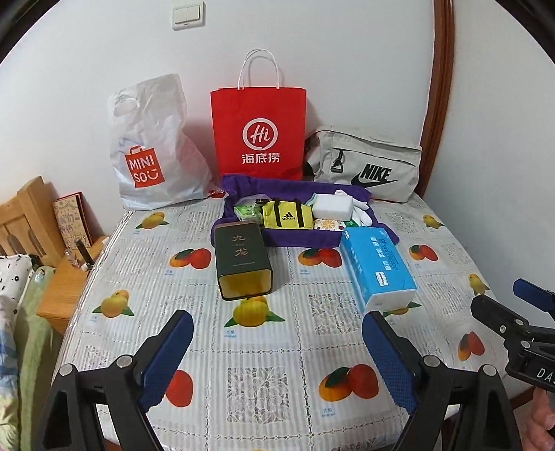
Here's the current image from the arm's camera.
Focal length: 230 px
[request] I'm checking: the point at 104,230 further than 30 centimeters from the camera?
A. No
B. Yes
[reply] B
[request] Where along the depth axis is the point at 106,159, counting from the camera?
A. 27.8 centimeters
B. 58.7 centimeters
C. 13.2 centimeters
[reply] B
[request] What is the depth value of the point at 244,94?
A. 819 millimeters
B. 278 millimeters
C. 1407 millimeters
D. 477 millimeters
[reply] D
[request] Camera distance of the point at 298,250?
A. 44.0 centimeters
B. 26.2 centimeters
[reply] A
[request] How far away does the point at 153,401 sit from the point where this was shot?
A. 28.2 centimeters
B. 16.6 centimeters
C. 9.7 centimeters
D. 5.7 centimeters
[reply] D
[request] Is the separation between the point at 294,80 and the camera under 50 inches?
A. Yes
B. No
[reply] A
